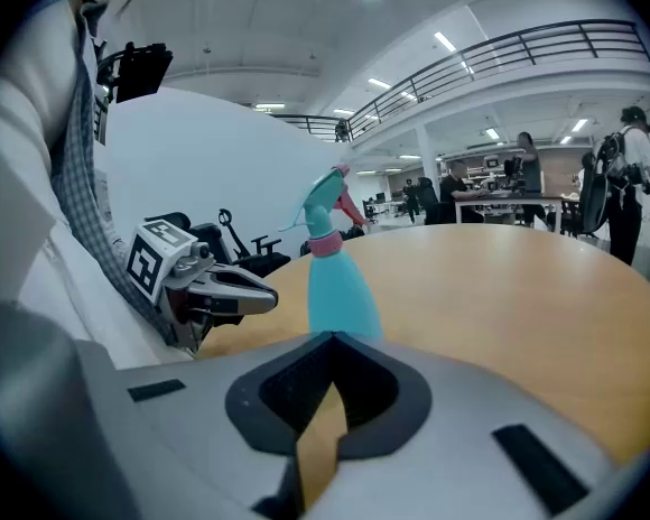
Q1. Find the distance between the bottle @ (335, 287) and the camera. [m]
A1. 0.13

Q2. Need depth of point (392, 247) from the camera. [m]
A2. 0.53

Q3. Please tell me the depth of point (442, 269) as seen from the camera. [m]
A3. 0.30

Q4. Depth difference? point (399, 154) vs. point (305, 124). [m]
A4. 0.67

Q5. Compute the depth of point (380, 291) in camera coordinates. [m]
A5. 0.29

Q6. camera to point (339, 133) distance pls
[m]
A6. 4.11

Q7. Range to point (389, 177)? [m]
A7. 5.40

